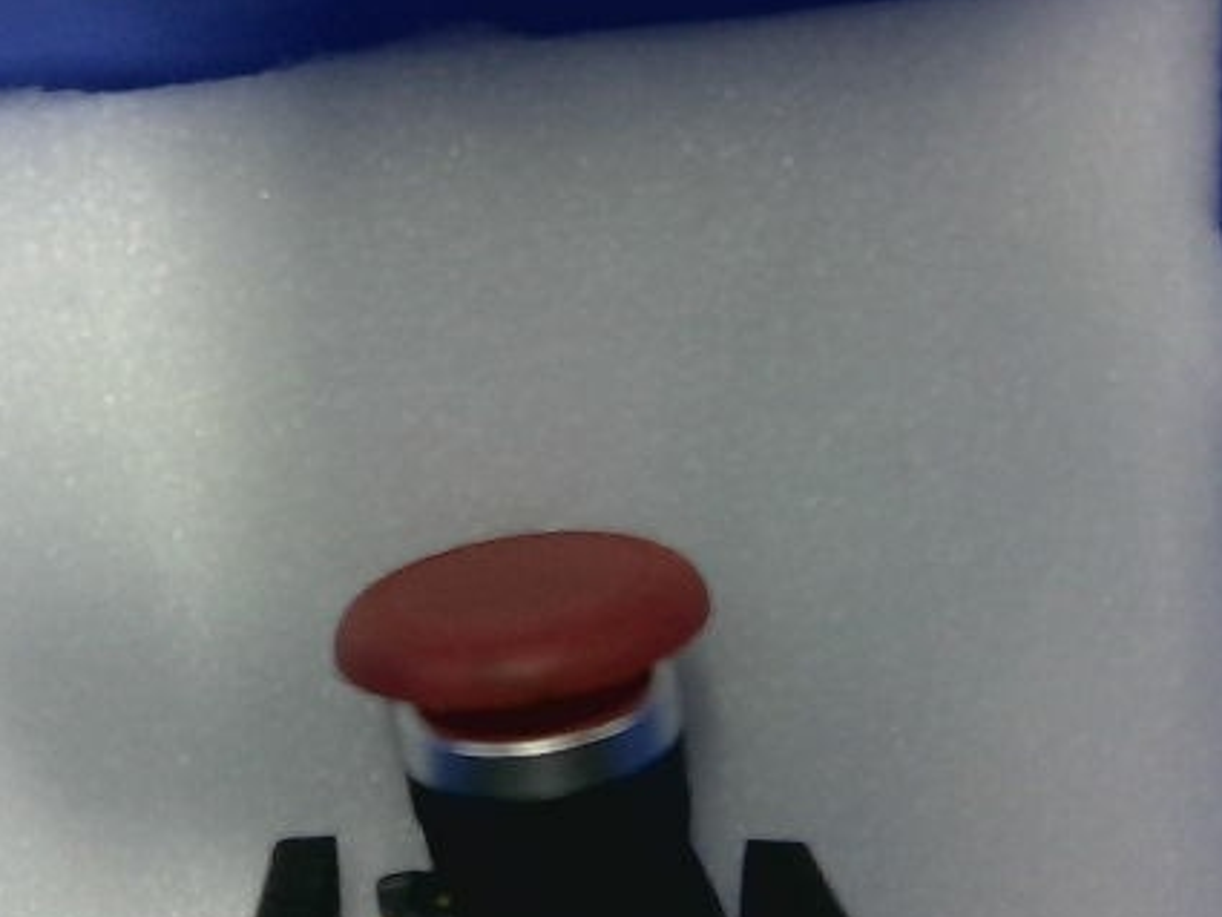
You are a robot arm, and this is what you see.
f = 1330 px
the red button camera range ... 0.15 m.
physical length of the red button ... 0.04 m.
